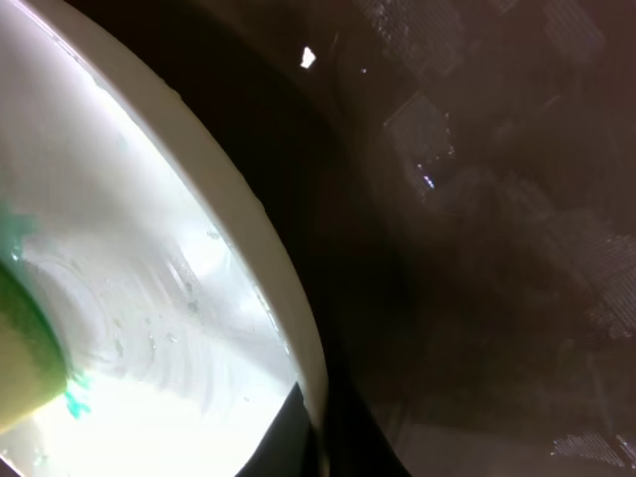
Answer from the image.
More than 60 mm between the camera and the spot at pixel (365, 252)? Return JSON. -> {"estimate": true}
Please tell me whether the spot at pixel (49, 244) or the spot at pixel (339, 211) is farther from the camera. Return JSON. -> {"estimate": "spot at pixel (49, 244)"}
From where the camera stands, is the spot at pixel (163, 380) or the spot at pixel (506, 123) closer? Return JSON. -> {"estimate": "spot at pixel (506, 123)"}
Depth to the spot at pixel (243, 139), please. Answer in mm. Return JSON. -> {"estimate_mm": 82}
Tell me the distance from the viewpoint to the spot at pixel (40, 380). Answer in mm. Return JSON. -> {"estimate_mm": 135}
Estimate, in the real 3D scene, the distance from the spot at pixel (506, 123) to the spot at pixel (40, 380). Answer in mm. Return JSON. -> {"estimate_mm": 149}
